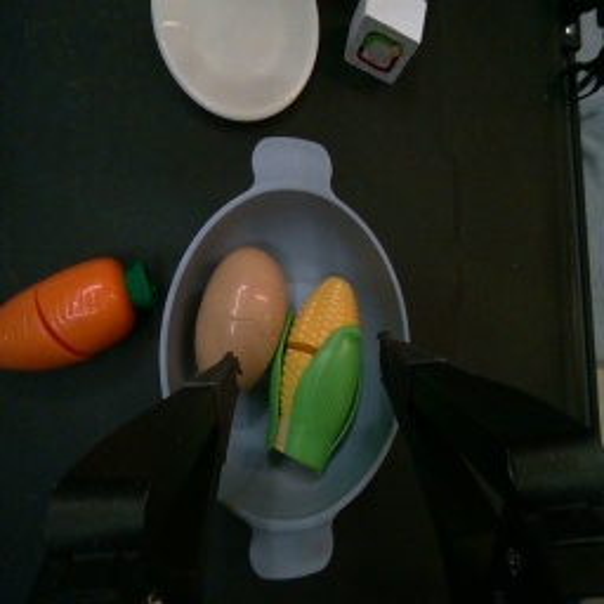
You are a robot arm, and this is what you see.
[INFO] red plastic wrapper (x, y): No red plastic wrapper visible.
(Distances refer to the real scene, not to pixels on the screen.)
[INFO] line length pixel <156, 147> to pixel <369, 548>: 24.6 cm.
